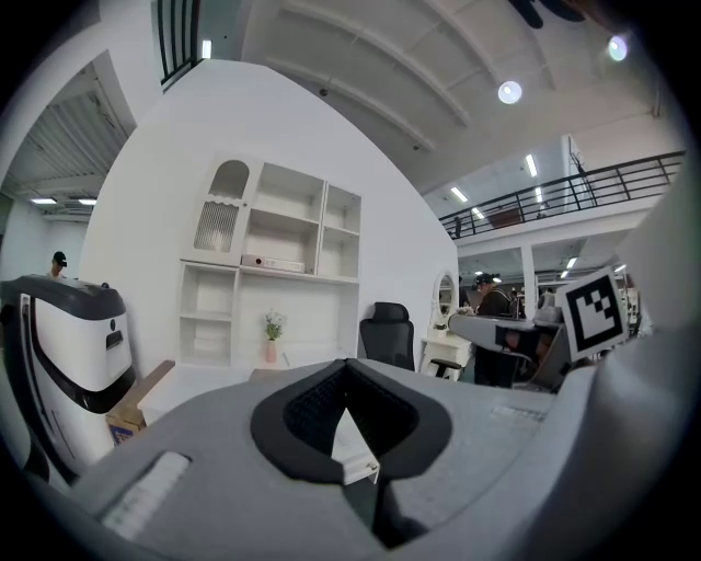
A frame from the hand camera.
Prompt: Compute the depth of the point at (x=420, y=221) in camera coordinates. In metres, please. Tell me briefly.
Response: Maybe 1.93 meters.

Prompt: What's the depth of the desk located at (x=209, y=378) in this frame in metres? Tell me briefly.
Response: Close to 0.52 meters.

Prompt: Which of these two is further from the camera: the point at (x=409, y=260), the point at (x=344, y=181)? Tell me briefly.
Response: The point at (x=409, y=260) is further away.

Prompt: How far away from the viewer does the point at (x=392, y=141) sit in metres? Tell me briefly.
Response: Estimated at 4.15 meters.

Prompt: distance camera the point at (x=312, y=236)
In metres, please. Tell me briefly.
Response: About 1.04 meters from the camera.

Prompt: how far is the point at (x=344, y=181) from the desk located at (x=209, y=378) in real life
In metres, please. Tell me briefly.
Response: Roughly 1.67 meters.

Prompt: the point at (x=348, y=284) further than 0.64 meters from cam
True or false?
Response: true

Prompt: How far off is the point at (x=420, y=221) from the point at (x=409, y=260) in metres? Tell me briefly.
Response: Somewhere around 0.61 meters.

